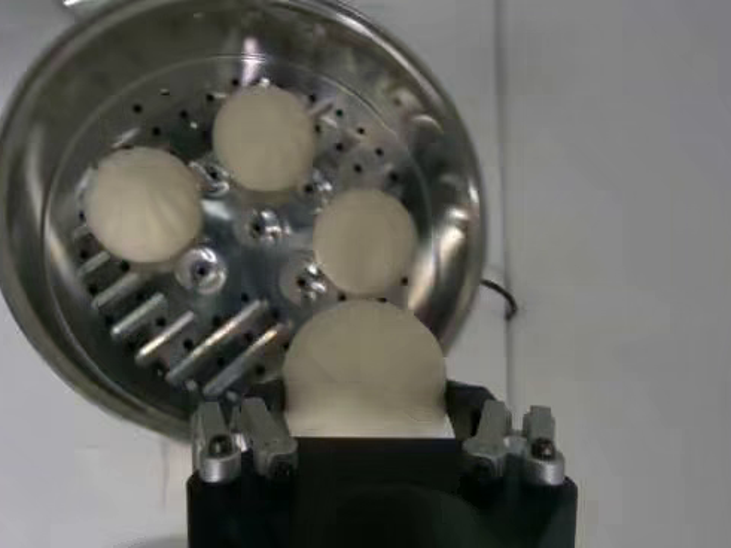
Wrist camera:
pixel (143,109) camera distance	35.5 cm.
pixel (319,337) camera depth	22.6 cm.
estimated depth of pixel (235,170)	34.4 cm.
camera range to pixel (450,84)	62.0 cm.
